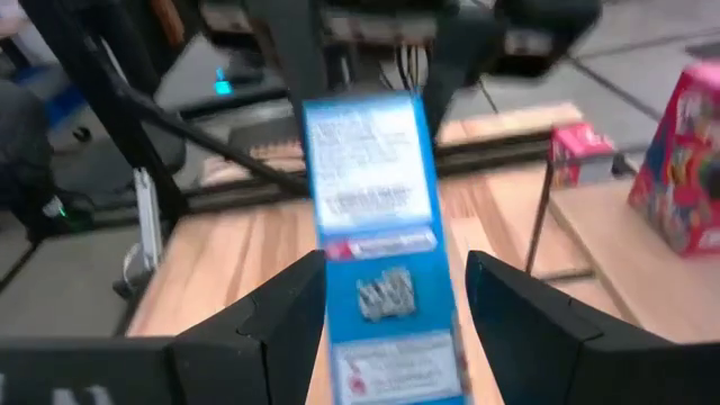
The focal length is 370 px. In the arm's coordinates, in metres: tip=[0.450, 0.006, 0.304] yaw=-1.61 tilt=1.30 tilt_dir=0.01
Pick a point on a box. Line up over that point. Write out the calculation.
Box: at (673, 197)
Going straight down, the gripper lands at: (405, 305)
Offset right in the picture ≈ 0.208 m
Offset up in the picture ≈ 0.149 m
Picture right, in the arm's axes = (cos(yaw), sin(yaw)) = (cos(-1.61), sin(-1.61)) = (-0.039, -0.999)
Picture up, in the arm's axes = (-sin(yaw), cos(yaw)) = (0.999, -0.039)
Move = offset right * picture right + offset up * picture up = 0.208 * (-0.039, -0.999) + 0.149 * (0.999, -0.039) = (0.141, -0.214) m
Target = tip + move = (0.450, 0.006) + (0.141, -0.214) = (0.591, -0.208) m
Length of the move = sqrt(0.141^2 + (-0.214)^2) = 0.256 m
Lined up before moving (within 0.02 m)? 0.256 >= 0.02, so no
